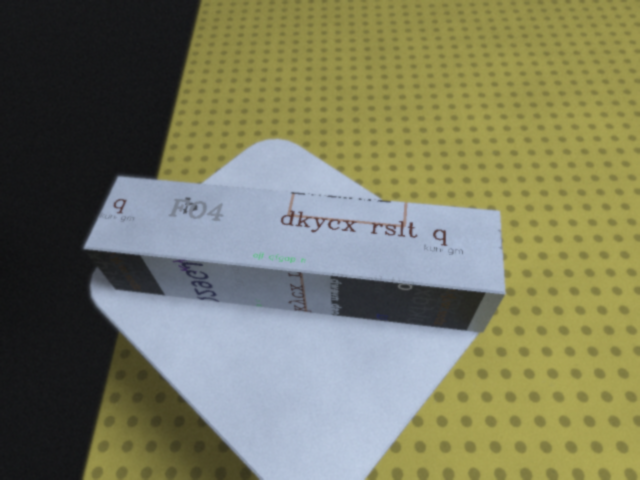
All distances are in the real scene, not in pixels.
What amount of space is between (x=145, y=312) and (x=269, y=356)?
65 millimetres

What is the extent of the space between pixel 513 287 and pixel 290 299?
0.761ft

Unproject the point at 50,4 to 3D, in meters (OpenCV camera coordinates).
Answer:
(-0.957, -0.836, 1.785)

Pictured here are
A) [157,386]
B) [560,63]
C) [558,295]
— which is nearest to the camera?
[157,386]

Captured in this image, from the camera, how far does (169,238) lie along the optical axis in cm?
21.6

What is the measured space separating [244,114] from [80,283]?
2.669ft

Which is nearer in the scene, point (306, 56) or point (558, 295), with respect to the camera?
point (558, 295)

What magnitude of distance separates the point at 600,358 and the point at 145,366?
327 mm

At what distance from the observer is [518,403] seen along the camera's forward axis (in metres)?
0.34

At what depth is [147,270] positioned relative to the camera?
22.5 cm

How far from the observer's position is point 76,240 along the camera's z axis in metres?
1.21

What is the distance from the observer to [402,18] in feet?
1.95

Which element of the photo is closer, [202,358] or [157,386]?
[202,358]

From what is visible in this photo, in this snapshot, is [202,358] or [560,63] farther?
[560,63]

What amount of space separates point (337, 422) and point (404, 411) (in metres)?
0.03

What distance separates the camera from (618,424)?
333mm

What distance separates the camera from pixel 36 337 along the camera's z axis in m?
1.07

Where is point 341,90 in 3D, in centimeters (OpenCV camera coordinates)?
(2.3, -15.7, 52.7)

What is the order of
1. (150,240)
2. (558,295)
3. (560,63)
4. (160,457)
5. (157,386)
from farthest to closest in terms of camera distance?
(560,63) → (558,295) → (157,386) → (160,457) → (150,240)

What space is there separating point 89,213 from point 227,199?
3.789 ft

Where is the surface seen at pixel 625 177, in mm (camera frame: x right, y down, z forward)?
(273, -56, 449)

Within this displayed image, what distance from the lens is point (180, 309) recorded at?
0.24 metres

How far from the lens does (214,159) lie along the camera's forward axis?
479 millimetres
